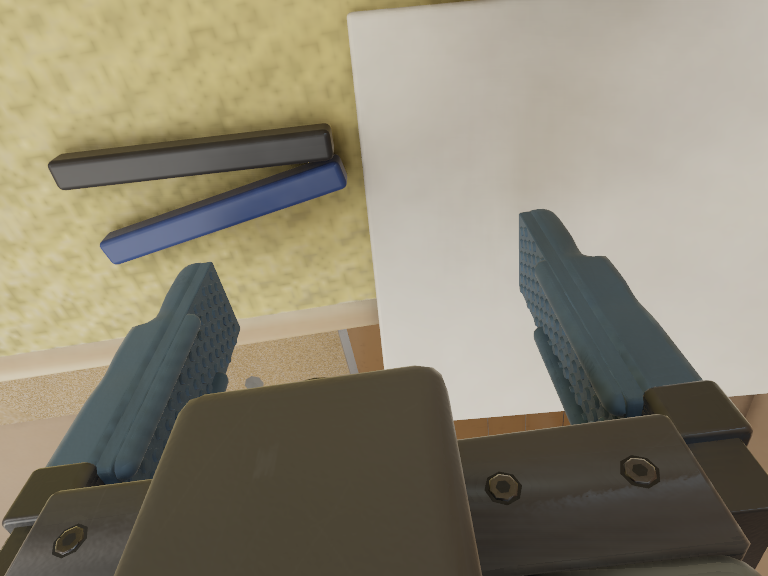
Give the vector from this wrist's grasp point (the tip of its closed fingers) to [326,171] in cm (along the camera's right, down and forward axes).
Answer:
(-1.4, -3.3, 0.1)

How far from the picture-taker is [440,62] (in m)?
0.148

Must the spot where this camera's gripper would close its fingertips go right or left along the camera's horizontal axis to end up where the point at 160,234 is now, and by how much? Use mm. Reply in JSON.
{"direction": "left", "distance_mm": 72}

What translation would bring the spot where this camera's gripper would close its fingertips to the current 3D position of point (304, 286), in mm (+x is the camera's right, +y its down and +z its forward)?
(-27, 4, 38)

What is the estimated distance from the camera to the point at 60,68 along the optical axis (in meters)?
0.147

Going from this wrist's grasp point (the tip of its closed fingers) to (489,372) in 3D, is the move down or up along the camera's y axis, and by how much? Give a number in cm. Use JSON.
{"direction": "down", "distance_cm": 4.3}

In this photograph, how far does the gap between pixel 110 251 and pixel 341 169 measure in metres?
0.087

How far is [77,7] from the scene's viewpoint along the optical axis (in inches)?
5.45

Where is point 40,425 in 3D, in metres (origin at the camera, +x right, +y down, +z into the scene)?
(-0.922, 0.369, 1.320)

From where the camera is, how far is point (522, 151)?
0.542 ft

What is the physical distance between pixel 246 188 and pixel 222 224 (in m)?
0.015

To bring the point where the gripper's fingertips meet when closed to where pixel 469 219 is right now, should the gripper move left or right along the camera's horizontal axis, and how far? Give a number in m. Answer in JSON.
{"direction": "right", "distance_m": 0.036}

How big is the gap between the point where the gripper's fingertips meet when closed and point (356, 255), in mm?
32

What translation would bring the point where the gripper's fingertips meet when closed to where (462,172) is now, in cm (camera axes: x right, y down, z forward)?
(3.1, -3.5, 1.0)

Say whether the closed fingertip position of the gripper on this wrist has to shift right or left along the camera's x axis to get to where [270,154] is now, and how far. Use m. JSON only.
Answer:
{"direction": "left", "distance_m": 0.031}

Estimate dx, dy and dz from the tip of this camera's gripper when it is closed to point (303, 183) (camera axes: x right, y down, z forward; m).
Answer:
(-0.022, -0.030, 0.003)

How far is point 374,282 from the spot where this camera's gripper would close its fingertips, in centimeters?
3.9

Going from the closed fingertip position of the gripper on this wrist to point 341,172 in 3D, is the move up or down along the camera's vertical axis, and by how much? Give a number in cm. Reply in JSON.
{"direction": "up", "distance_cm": 3.3}

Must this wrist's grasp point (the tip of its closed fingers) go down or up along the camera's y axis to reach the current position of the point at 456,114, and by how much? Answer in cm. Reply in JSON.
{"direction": "up", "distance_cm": 5.1}
